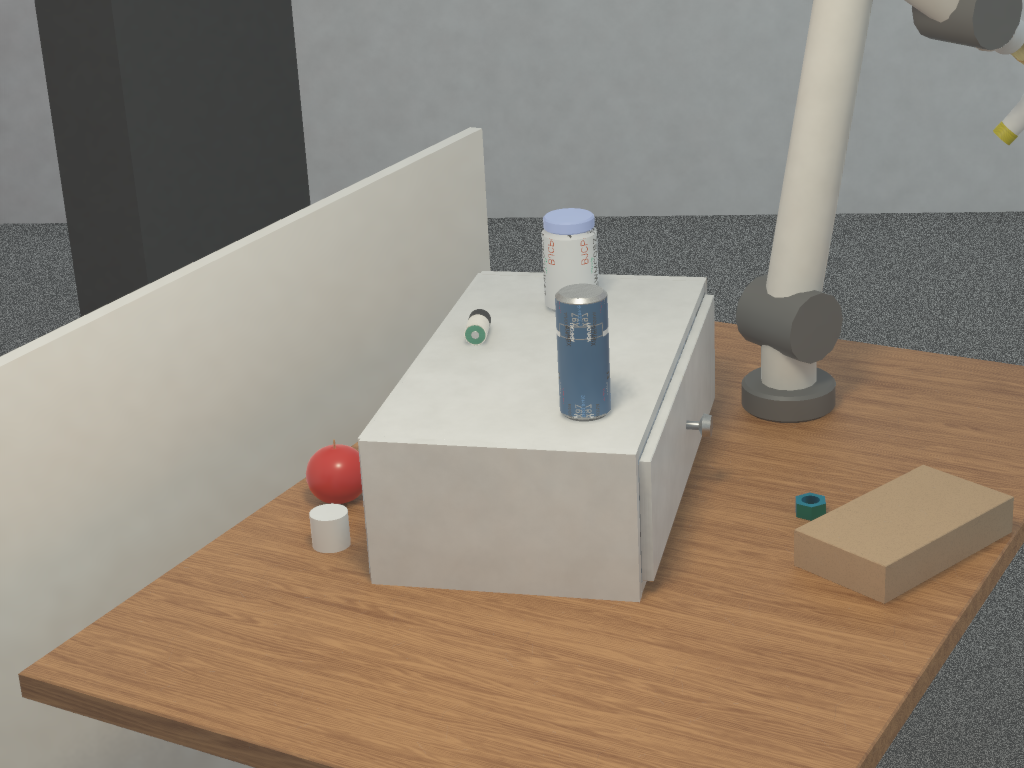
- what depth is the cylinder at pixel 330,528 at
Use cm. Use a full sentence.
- The cylinder at pixel 330,528 has a depth from the camera of 205 centimetres.
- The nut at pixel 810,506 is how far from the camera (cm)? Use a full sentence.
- Along the camera's viewing axis, the nut at pixel 810,506 is 207 centimetres out.
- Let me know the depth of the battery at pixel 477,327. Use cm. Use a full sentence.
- The picture puts the battery at pixel 477,327 at a depth of 215 centimetres.
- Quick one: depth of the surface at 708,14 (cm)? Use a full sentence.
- The distance from the camera to the surface at 708,14 is 496 centimetres.
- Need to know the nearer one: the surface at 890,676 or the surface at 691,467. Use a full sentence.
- Between the surface at 890,676 and the surface at 691,467, the one closer to the camera is the surface at 890,676.
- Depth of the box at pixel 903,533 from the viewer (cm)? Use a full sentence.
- The distance from the camera to the box at pixel 903,533 is 195 centimetres.
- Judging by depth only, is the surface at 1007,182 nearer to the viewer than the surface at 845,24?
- No.
